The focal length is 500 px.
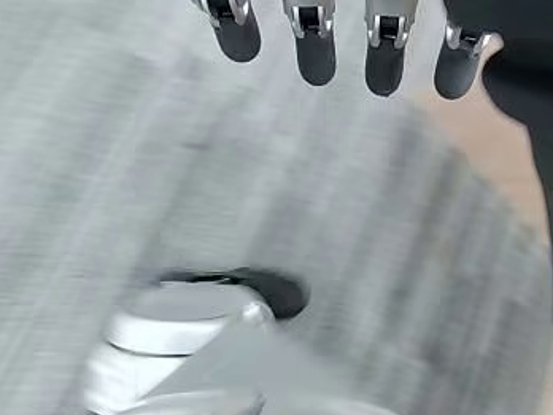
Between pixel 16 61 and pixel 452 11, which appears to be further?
pixel 16 61

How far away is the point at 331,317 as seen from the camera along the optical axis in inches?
26.06

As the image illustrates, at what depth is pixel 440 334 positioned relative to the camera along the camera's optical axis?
0.692m

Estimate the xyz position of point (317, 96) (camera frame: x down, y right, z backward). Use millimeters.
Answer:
(-157, 59, -699)

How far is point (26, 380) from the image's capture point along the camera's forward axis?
584mm

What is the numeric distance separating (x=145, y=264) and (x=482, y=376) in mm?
496

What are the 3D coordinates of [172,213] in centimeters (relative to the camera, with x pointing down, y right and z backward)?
(0.8, -12.5, -63.8)

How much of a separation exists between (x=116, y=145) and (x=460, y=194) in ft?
1.576

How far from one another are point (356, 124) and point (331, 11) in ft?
1.784

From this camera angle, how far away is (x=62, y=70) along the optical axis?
25.16 inches

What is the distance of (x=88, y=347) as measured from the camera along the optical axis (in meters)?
0.600

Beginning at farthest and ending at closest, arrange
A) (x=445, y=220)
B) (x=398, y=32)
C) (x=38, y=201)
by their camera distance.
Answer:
(x=445, y=220) > (x=38, y=201) > (x=398, y=32)

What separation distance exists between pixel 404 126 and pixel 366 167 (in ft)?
0.300

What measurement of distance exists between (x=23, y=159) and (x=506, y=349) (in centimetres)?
69.2

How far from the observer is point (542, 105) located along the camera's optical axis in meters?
0.053

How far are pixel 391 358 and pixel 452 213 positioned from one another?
0.231 meters

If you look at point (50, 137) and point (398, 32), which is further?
point (50, 137)

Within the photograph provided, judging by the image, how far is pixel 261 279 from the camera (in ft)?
2.129

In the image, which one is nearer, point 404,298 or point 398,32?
point 398,32

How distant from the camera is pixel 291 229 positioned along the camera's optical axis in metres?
0.666

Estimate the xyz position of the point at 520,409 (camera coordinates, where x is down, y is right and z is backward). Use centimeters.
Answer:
(30.4, 36.6, -70.5)

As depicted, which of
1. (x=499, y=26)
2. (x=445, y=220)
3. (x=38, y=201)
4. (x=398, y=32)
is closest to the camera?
(x=499, y=26)

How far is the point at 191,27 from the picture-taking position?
2.221 ft
